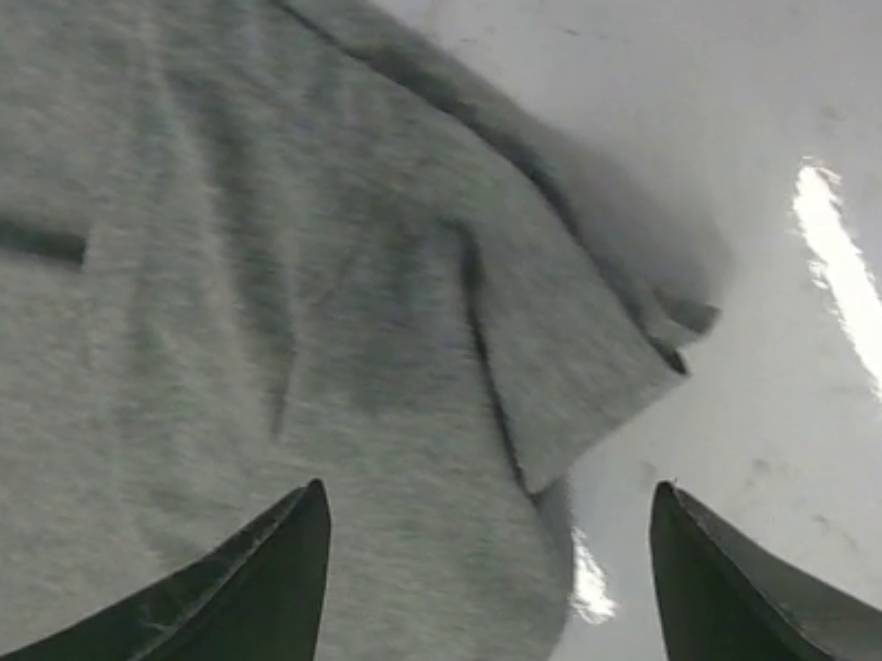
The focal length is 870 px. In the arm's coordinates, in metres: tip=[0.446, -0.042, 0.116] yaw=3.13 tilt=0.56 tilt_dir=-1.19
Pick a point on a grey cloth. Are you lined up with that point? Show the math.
Grey cloth: at (173, 245)
Where the gripper would land: (570, 349)
Gap right in the picture ≈ -0.121 m
Gap up in the picture ≈ 0.024 m
Picture right, in the arm's axes = (cos(yaw), sin(yaw)) = (cos(3.13), sin(3.13)) = (-1.000, 0.012)
Picture up, in the arm's axes = (-sin(yaw), cos(yaw)) = (-0.012, -1.000)
Move = gap right × picture right + gap up × picture up = -0.121 × (-1.000, 0.012) + 0.024 × (-0.012, -1.000) = (0.121, -0.025) m
Goal = tip + move = (0.446, -0.042) + (0.121, -0.025) = (0.567, -0.067) m
Distance to move = √(0.121² + (-0.025)²) = 0.124 m
Lined up (within 0.02 m)? 0.124 ≥ 0.02, so no
